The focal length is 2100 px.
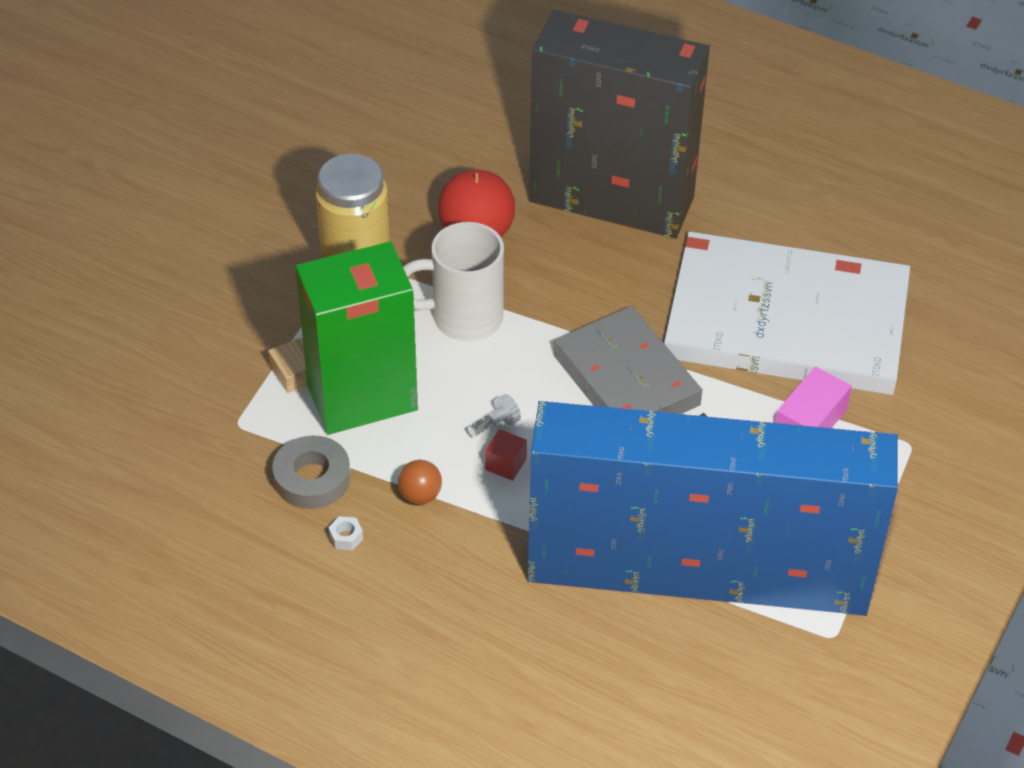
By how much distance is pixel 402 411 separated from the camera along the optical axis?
192.6 centimetres

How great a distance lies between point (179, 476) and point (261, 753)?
53.5 cm

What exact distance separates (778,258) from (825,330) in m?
0.100

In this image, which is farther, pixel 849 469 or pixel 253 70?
pixel 253 70

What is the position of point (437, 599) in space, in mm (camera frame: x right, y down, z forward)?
(-64, 185, 1798)

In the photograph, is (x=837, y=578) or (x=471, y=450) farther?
(x=471, y=450)

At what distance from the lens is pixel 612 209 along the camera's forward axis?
6.819ft

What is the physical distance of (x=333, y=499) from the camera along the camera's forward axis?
1.861 m

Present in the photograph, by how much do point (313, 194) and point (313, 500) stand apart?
0.396 m

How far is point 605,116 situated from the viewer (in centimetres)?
199.0

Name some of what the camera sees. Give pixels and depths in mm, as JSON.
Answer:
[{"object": "block", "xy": [289, 365], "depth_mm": 1938}]

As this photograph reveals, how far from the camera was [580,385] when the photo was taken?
6.385 ft

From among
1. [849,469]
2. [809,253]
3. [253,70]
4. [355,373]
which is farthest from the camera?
[253,70]

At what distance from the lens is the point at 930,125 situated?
2190 mm

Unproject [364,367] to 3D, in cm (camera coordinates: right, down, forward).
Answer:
(-13.1, -1.5, 186.1)

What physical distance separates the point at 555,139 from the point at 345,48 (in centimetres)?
34.0

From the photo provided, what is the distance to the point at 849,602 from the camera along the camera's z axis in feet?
5.833

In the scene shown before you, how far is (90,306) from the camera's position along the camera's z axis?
6.610 feet
